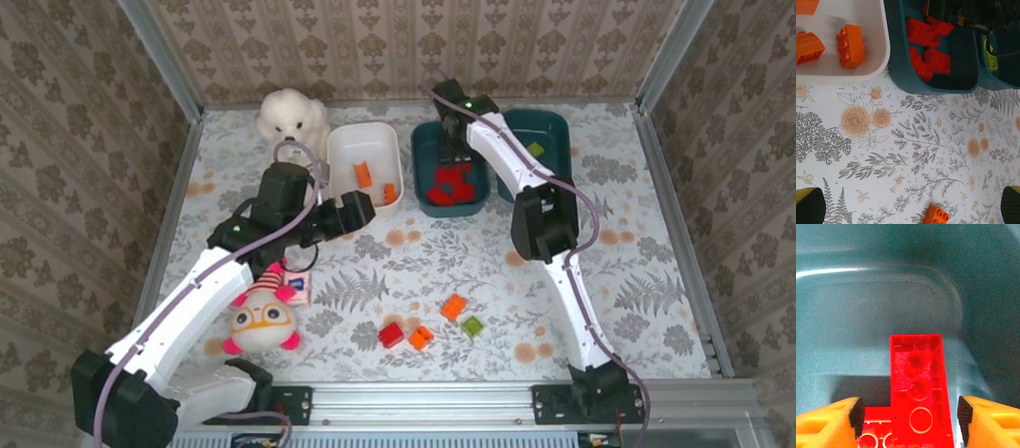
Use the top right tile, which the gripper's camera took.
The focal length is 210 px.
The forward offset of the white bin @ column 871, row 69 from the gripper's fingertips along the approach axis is 18.9 cm.
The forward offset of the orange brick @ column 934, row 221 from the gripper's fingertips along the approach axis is 15.4 cm.
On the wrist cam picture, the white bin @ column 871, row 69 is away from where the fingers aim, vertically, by 1.3 cm up.
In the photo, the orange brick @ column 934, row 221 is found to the right of the gripper.
